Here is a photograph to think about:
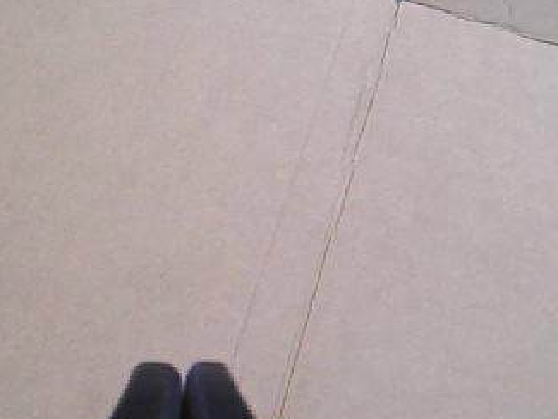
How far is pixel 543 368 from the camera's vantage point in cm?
32.2

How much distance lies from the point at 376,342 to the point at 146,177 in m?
0.107

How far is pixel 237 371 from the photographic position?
11.67 inches

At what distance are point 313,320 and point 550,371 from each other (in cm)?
8.6

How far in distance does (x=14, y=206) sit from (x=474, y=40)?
22.9cm

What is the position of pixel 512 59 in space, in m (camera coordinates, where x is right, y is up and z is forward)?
(0.107, 0.070, 0.411)

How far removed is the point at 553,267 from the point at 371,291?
2.98 inches

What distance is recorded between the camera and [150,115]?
0.349 m

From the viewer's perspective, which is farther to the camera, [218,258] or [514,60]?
[514,60]

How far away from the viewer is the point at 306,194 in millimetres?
344

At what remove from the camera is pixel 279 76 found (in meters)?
0.376

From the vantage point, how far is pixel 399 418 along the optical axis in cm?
29.8

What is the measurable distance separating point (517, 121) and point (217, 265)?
6.20 inches

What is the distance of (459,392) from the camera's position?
1.014ft

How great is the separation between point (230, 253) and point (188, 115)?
0.067 metres

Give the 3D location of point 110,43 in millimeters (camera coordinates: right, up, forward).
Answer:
(-74, 73, 366)

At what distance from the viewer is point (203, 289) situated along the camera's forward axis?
311 mm

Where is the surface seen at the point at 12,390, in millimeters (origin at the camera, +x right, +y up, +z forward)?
(-88, -61, 275)

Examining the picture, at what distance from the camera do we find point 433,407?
30.4 cm

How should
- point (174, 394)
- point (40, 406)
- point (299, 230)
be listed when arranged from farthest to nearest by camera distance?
point (299, 230)
point (40, 406)
point (174, 394)

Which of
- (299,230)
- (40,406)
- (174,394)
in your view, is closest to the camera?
(174,394)

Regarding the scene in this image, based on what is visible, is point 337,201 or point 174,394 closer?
point 174,394
